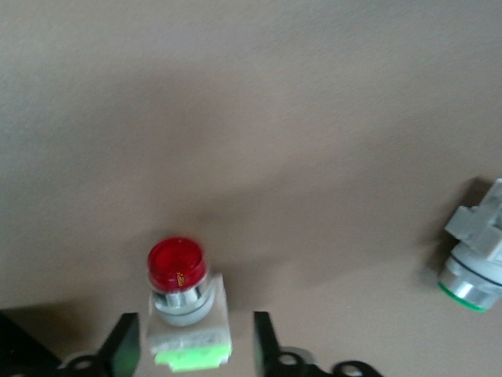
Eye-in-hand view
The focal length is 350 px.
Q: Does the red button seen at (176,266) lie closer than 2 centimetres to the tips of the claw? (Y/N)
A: N.
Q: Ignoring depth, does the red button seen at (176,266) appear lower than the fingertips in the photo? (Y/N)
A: N.
